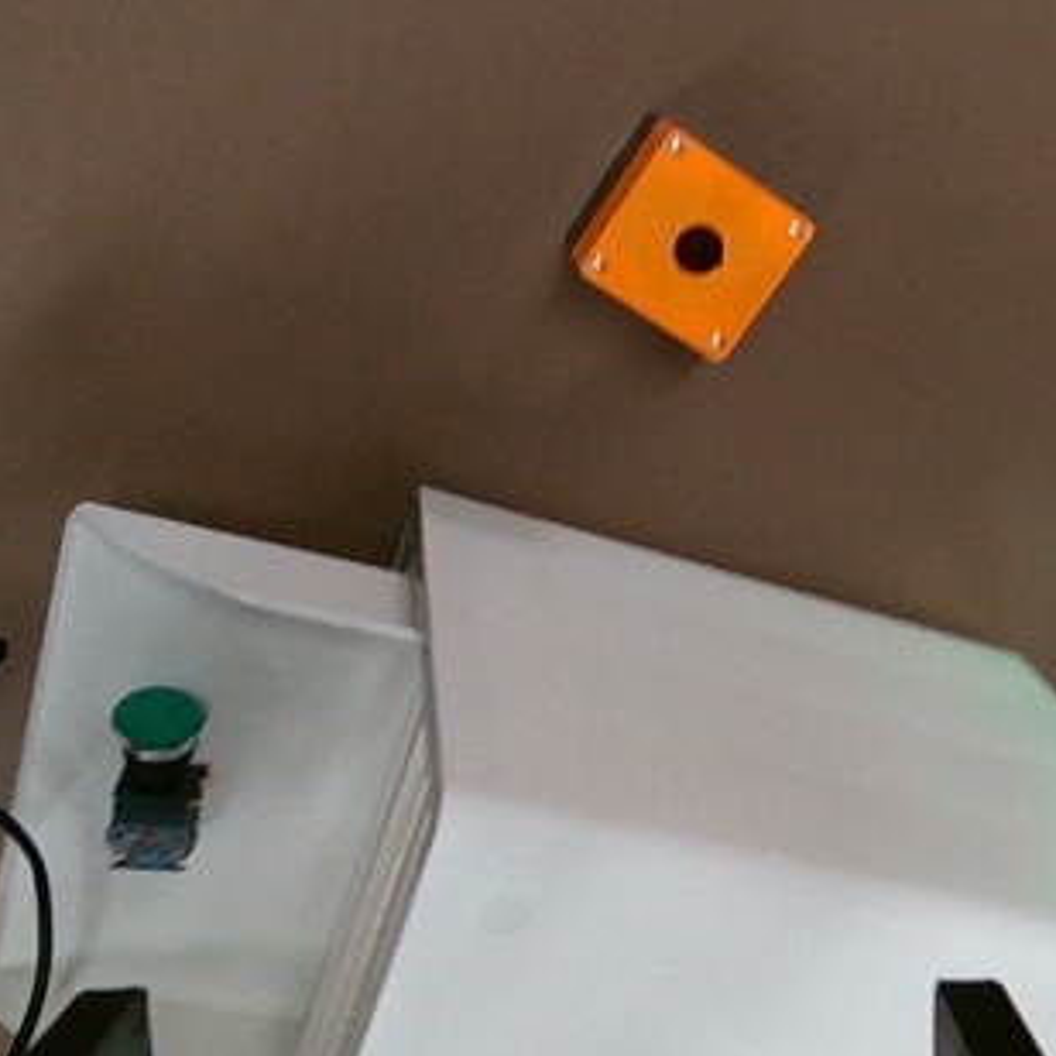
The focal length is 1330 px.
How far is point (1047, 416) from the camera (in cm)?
69.9
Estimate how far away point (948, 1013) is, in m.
0.141
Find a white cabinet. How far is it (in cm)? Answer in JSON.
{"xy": [797, 968], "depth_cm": 44.0}
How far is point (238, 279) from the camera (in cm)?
60.5
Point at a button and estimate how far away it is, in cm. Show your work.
Pixel: (156, 766)
Edge pixels: (153, 870), (164, 685)
Size in the image = sqrt((164 - 153)^2 + (870 - 685)^2) = 185 px
Physical size ≈ 8.5 cm
Distance from the camera = focal length * physical size / size in the image = 1330 * 8.5 / 185 = 61.1 cm
